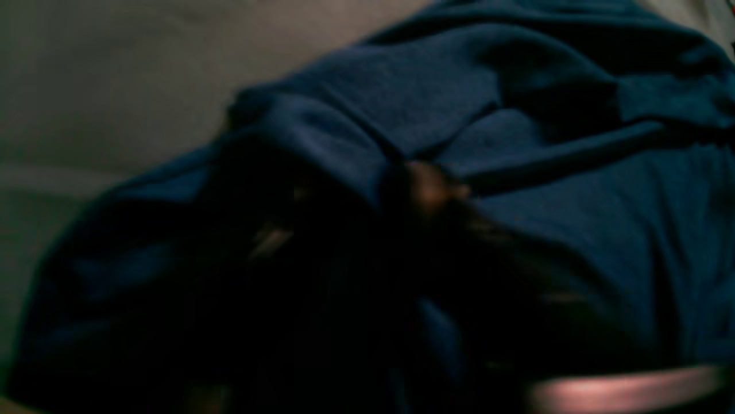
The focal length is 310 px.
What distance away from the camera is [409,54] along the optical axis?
0.449 ft

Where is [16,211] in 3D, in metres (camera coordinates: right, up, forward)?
(-0.118, 0.000, 0.100)

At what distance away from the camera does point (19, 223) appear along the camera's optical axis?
0.328 feet

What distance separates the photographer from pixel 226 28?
0.136 metres

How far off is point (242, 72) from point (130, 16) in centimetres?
4.6

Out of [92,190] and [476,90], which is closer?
[92,190]

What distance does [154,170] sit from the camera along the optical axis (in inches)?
4.41

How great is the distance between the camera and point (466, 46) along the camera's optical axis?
0.479ft

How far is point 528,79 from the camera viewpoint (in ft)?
0.512

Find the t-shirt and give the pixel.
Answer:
(517, 173)

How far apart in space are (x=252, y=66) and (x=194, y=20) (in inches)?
1.18

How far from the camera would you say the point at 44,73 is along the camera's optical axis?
110 mm

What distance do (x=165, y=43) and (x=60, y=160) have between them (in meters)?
0.059

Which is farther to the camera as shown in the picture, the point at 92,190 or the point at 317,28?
the point at 317,28

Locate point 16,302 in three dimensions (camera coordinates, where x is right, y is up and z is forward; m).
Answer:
(-0.109, -0.028, 0.092)

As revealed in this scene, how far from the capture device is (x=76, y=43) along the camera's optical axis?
11.5 cm

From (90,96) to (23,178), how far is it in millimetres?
36
